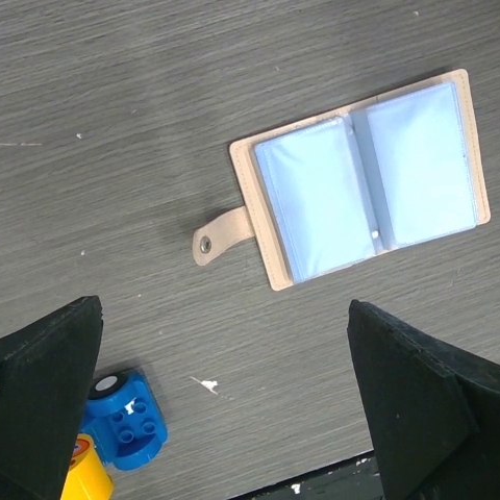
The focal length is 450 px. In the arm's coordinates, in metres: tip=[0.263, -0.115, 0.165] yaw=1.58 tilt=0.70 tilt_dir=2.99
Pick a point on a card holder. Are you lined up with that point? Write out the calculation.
Card holder: pixel (361, 181)
Spot straight below the gripper: (198, 246)
Gap right in the picture ≈ 0.109 m
Gap up in the picture ≈ 0.037 m
Picture right, in the arm's axes = (cos(yaw), sin(yaw)) = (cos(1.58), sin(1.58)) = (-0.009, 1.000)
Picture up, in the arm's axes = (-sin(yaw), cos(yaw)) = (-1.000, -0.009)
Move = gap right * picture right + gap up * picture up = 0.109 * (-0.009, 1.000) + 0.037 * (-1.000, -0.009) = (-0.038, 0.109) m
New position = tip + move = (0.263, -0.115) + (-0.038, 0.109) = (0.225, -0.006) m
Distance to move = sqrt((-0.038)^2 + 0.109^2) = 0.115 m
Lined up (within 0.02 m)? 0.115 >= 0.02, so no
